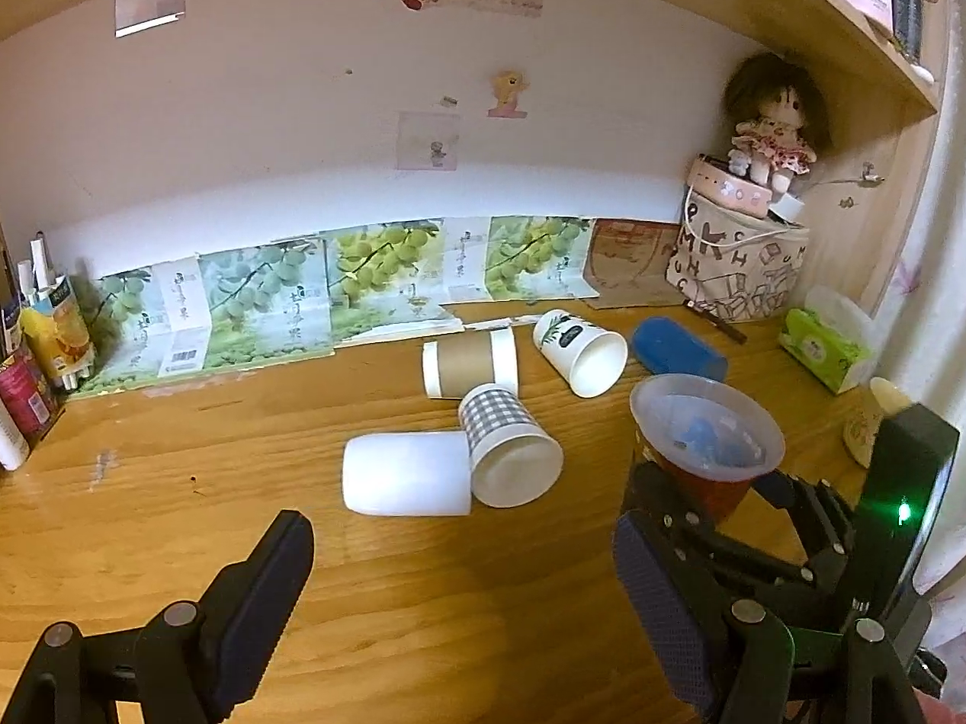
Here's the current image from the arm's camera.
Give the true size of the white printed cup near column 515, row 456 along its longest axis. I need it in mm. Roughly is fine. 94
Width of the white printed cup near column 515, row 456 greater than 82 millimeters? no
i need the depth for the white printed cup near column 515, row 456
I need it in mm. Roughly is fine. 336
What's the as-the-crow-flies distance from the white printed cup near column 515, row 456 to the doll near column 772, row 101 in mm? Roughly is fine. 621
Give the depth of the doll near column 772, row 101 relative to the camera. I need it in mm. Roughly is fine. 454
